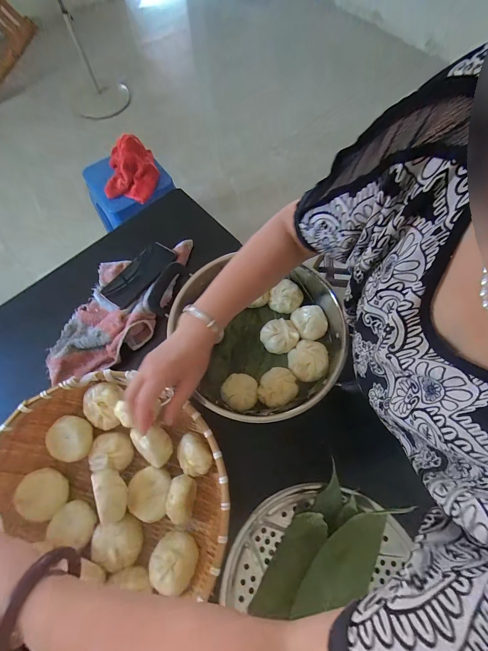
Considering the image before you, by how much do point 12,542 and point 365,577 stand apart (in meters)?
0.45

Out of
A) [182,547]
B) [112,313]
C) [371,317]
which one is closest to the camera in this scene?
[371,317]

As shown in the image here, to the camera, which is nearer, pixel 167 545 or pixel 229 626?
pixel 229 626

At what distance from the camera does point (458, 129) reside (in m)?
0.19

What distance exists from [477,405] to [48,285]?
791 mm

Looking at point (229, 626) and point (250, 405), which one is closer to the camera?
point (229, 626)

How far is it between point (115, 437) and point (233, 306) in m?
0.30

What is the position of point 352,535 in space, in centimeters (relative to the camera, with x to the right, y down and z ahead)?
(16.1, 31.0, 42.4)

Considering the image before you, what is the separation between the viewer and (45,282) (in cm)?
66.1

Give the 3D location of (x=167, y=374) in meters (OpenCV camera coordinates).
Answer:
(-0.093, 0.060, 0.349)

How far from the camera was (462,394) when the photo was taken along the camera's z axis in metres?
0.21

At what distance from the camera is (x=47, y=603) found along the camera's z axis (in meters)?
0.22

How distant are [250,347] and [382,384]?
0.920 feet

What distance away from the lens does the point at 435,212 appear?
218mm

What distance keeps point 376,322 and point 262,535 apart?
383 mm

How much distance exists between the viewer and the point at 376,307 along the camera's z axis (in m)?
0.30

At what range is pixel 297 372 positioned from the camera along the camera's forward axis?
1.695 feet

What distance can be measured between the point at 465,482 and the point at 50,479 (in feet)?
1.79

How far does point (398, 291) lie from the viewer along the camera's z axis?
27.1 cm

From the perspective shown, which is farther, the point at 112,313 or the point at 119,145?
the point at 119,145

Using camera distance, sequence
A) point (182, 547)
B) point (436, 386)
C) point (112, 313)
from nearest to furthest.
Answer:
point (436, 386)
point (182, 547)
point (112, 313)

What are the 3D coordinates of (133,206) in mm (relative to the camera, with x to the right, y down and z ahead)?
(-439, -475, 1140)

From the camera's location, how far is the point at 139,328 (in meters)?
0.56
